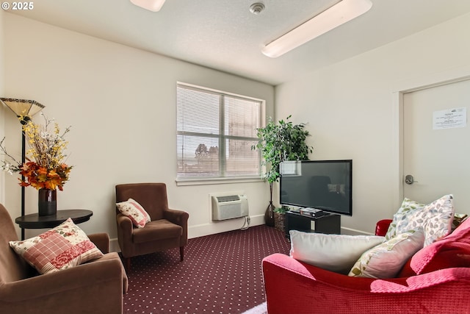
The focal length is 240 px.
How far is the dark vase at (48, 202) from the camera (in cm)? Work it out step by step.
Edge pixels: (47, 189), (47, 215)
True size ≈ 25.7 cm
Size in pixels = 215 - 189 = 26 px
Distance = focal length * true size / size in pixels = 240 * 25.7 / 26 = 237.2 cm
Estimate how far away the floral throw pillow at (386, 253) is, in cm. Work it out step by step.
Edge pixels: (348, 275), (423, 232)
True size ≈ 38.2 cm
Size in pixels = sqrt((423 - 348)^2 + (275 - 232)^2) = 86 px
Distance = focal length * true size / size in pixels = 240 * 38.2 / 86 = 106.6 cm
